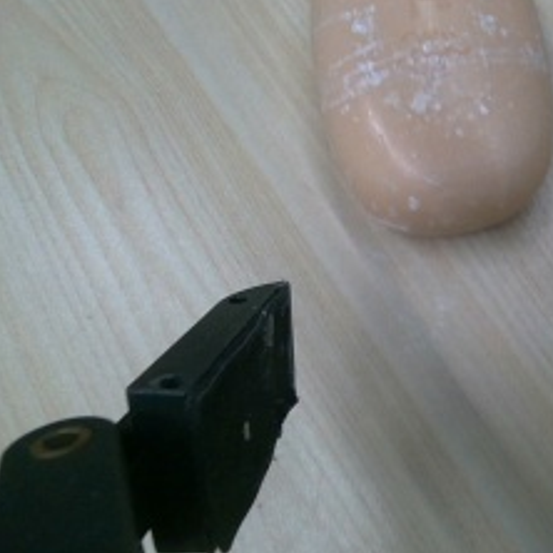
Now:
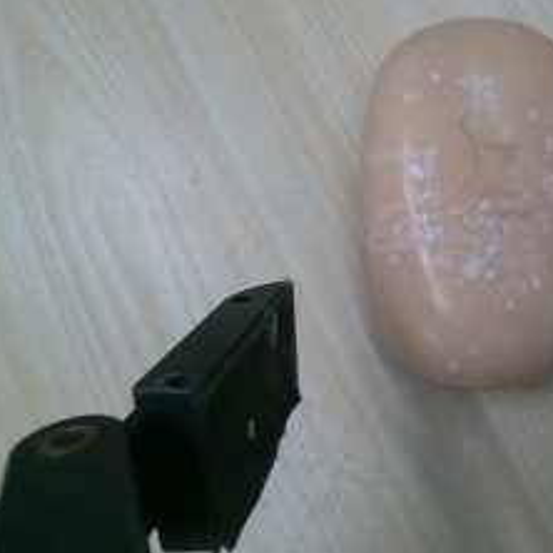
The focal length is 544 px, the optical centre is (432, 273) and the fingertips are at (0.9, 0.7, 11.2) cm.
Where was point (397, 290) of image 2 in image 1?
[351, 137]
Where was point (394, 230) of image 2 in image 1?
[344, 82]
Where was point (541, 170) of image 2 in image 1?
[477, 12]
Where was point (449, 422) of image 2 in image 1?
[421, 285]
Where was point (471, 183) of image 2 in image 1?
[411, 30]
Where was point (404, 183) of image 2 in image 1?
[349, 39]
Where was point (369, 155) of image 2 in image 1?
[316, 27]
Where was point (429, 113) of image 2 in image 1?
out of view
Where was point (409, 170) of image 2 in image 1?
[352, 28]
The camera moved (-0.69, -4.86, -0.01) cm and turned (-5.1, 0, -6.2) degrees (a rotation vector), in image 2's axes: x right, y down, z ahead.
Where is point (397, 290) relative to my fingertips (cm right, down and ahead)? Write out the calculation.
In image 1: (351, 137)
Lens distortion: small
Corrected for the turn = (351, 137) rotated by (5.1, 0, 6.2) degrees = (367, 76)
Parallax in y = 76 - 290 = -214 px
Pixels from centre = 76 - 273 = -197 px
Depth = (focal length · move down - pixels from centre · move ahead) / parallax = (544 · (-4.86) - (-197) · (-0.01)) / (-214) = (-2643.84 - 1.97) / (-214) = -2645.81 / (-214) = 12.4 cm
Right of the camera = (x - centre x) · depth / focal length = (397 - 432) · 12.4 / 544 = -0.8 cm
Down from the camera = (y - centre y) · depth / focal length = (290 - 273) · 12.4 / 544 = 0.4 cm
From the fingertips = (right, down, depth) - fingertips = (-0.8, 0.4, 12.4) - (0.9, 0.7, 11.2) = (-1.7, -0.3, 1.2) cm
Between the fingers? maybe
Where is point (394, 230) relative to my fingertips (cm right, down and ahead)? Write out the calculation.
In image 1: (344, 82)
Lens distortion: small
Corrected for the turn = (344, 82) rotated by (5.1, 0, 6.2) degrees = (365, 17)
Parallax in y = 17 - 230 = -213 px
Pixels from centre = 17 - 273 = -256 px
Depth = (focal length · move down - pixels from centre · move ahead) / parallax = (544 · (-4.86) - (-256) · (-0.01)) / (-213) = (-2643.84 - 2.56) / (-213) = -2646.4 / (-213) = 12.4 cm
Right of the camera = (x - centre x) · depth / focal length = (394 - 432) · 12.4 / 544 = -0.9 cm
Down from the camera = (y - centre y) · depth / focal length = (230 - 273) · 12.4 / 544 = -1.0 cm
From the fingertips = (right, down, depth) - fingertips = (-0.9, -1.0, 12.4) - (0.9, 0.7, 11.2) = (-1.8, -1.7, 1.2) cm
Between the fingers? no
